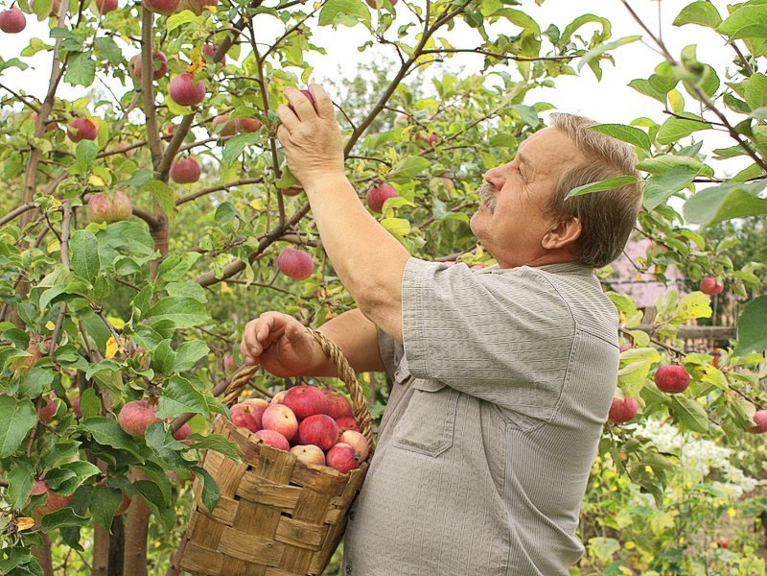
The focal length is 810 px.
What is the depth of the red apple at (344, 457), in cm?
150.4
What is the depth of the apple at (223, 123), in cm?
222.1
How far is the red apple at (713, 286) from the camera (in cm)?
273.9
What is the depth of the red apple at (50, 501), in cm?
145.5
